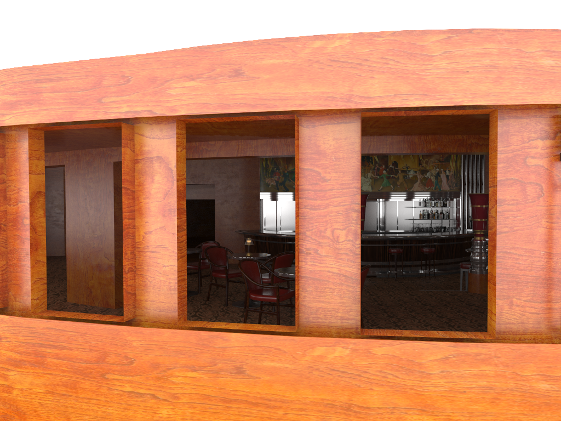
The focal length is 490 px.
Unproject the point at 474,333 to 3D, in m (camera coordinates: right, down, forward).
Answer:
(1.27, 0.76, 3.20)

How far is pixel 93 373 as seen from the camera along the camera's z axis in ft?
11.6

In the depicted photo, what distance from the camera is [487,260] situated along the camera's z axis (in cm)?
792

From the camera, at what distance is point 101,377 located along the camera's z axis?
352 centimetres

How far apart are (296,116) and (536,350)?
211 cm

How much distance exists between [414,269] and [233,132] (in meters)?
8.52

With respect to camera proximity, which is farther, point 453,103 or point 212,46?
point 212,46

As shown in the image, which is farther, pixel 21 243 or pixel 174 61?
pixel 21 243

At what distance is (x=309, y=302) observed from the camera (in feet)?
11.0

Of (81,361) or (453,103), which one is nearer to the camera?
(453,103)

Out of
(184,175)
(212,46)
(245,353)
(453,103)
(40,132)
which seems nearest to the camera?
(453,103)

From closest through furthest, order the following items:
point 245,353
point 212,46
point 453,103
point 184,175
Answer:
point 453,103
point 245,353
point 184,175
point 212,46

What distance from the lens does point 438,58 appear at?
118 inches

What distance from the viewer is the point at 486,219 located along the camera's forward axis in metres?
7.90

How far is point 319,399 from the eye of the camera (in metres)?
3.15

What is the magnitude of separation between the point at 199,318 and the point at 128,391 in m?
2.75

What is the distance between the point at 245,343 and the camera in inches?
128

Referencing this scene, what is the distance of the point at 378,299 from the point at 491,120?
15.4 feet

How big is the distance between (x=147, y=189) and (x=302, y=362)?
1.67 metres

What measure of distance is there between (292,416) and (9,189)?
2912 mm

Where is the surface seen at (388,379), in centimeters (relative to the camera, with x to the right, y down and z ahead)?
(68, 103, 309)

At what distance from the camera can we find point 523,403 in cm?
300

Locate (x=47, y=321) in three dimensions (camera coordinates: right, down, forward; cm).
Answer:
(-174, 78, 364)
